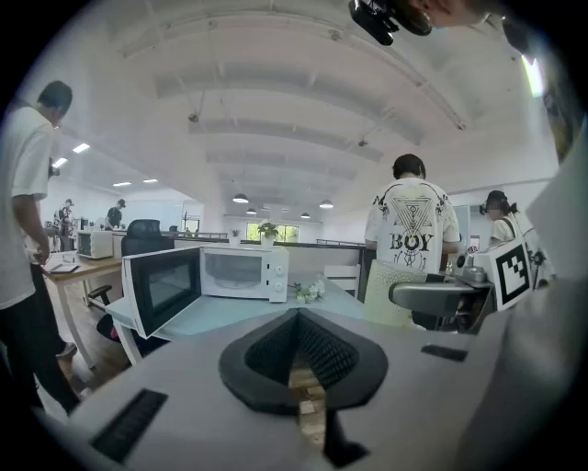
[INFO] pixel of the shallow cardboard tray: shallow cardboard tray not found
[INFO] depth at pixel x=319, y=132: 9.4 feet
